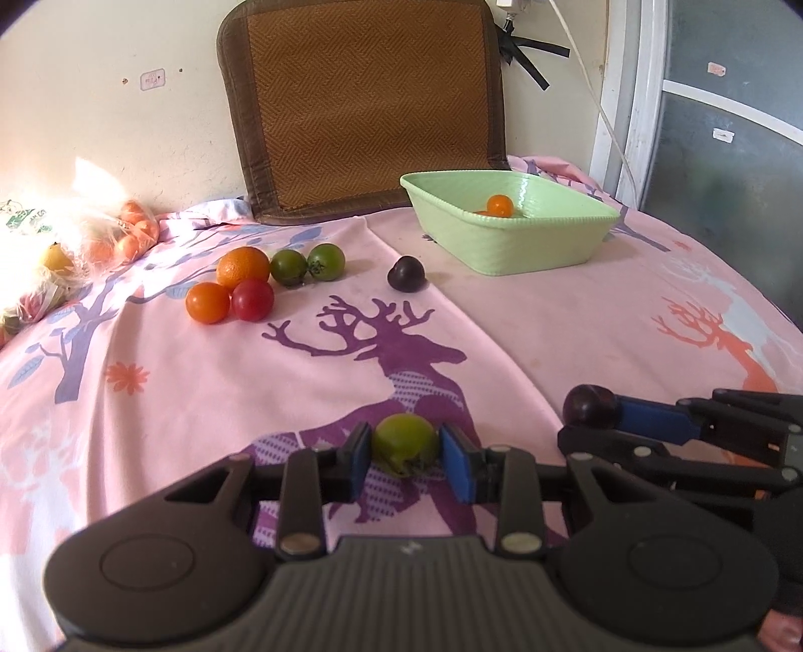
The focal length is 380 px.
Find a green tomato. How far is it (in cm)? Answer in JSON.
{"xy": [405, 447], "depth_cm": 13.9}
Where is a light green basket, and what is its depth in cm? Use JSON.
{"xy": [564, 225], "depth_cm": 25.8}
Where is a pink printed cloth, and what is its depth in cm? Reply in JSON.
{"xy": [121, 394], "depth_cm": 16.9}
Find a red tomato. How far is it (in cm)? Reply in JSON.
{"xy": [252, 297], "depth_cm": 22.3}
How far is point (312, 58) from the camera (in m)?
0.349
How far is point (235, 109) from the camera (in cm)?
35.6
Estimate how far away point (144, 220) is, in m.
0.361
